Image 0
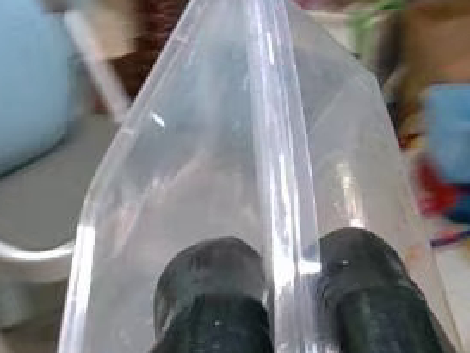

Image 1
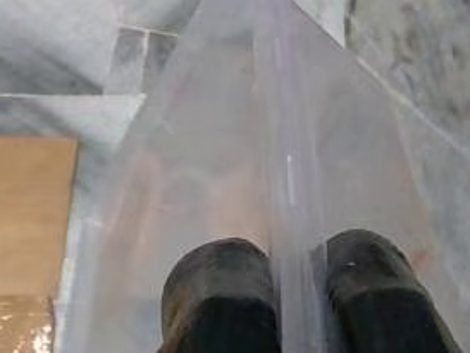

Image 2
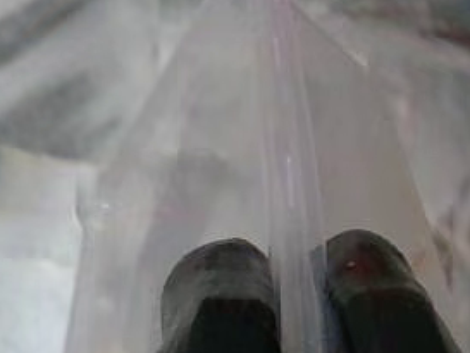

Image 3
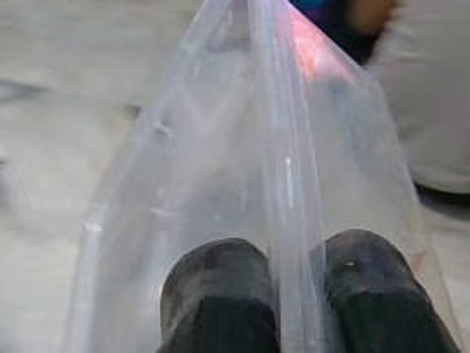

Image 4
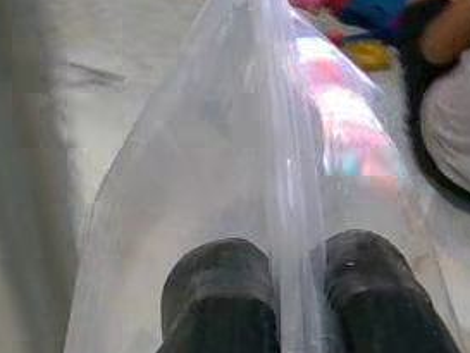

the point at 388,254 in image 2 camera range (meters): 0.09
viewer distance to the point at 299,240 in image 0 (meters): 0.08
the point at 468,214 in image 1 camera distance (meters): 0.97
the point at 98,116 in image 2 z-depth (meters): 1.09
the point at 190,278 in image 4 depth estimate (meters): 0.08
